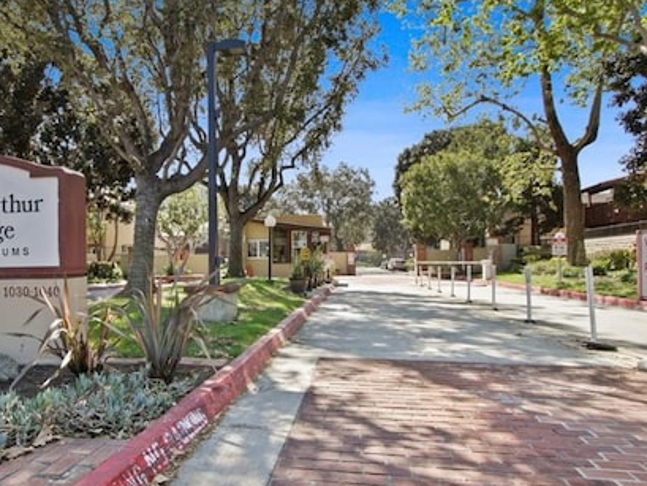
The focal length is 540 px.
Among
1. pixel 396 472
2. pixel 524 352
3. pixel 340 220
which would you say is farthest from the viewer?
pixel 340 220

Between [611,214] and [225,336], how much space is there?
35.8m

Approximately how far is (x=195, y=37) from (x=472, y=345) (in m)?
8.54

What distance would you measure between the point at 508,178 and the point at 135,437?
25.6 m

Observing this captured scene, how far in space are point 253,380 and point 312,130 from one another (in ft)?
48.7

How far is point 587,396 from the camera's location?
5.47 meters

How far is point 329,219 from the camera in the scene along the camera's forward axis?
62620 mm

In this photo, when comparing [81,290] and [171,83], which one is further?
[171,83]

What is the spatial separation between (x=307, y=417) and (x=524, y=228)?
1732 inches

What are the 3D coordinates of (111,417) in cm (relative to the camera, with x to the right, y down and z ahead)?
(-156, 128, 375)

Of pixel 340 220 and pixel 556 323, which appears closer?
pixel 556 323

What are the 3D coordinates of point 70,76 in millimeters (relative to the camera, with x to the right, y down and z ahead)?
(-5802, -3793, 11900)

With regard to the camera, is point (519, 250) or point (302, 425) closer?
point (302, 425)

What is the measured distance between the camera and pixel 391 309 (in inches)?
536

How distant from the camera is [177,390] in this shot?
4.59 m

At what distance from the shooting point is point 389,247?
7229 cm

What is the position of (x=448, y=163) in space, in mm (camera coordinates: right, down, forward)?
(7952, -5071, 35921)

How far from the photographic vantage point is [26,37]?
11377mm

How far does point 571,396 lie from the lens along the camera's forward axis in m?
5.45

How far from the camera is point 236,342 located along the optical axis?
6.98 meters

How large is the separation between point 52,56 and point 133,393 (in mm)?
9605

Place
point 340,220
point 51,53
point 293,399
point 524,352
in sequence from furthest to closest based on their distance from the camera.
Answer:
1. point 340,220
2. point 51,53
3. point 524,352
4. point 293,399

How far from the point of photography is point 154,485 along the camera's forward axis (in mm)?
3101
